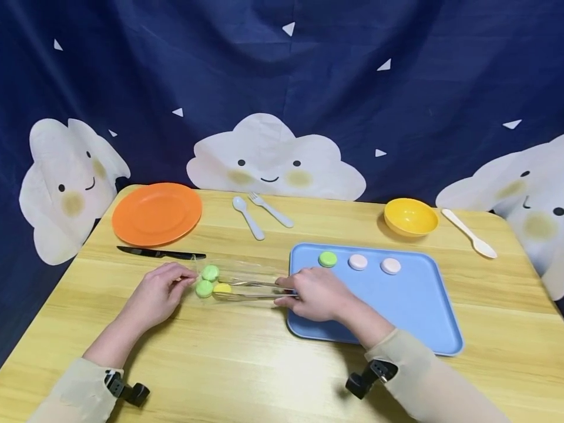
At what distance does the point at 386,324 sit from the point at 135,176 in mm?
718

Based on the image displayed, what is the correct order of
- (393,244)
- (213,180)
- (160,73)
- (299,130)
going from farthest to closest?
1. (213,180)
2. (393,244)
3. (299,130)
4. (160,73)

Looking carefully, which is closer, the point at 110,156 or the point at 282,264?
the point at 282,264

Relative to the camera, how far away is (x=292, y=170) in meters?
0.676

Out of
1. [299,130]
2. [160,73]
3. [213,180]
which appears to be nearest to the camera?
[160,73]

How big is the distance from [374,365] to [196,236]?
449mm

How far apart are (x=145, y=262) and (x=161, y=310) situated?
19.5 cm

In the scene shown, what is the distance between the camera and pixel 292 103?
535mm

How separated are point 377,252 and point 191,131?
506 millimetres

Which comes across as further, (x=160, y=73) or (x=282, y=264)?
(x=282, y=264)

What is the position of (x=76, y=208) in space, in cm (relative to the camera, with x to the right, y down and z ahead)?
(-47.2, -0.7, 58.3)

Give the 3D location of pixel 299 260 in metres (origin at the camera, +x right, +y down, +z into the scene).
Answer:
(0.036, 0.118, 0.609)

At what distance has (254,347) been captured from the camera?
1.601ft

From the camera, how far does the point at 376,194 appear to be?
0.733m

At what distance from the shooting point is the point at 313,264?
606mm

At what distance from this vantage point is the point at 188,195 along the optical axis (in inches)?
27.55

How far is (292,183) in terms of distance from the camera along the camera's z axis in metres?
0.702

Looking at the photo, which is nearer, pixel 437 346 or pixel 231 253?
pixel 437 346

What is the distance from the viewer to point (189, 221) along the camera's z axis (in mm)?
653

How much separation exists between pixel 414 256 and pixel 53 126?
31.97 inches

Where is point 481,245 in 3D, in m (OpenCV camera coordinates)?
(0.434, 0.083, 0.662)

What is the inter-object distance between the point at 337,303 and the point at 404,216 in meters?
0.332

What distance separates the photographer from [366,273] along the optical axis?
595 mm
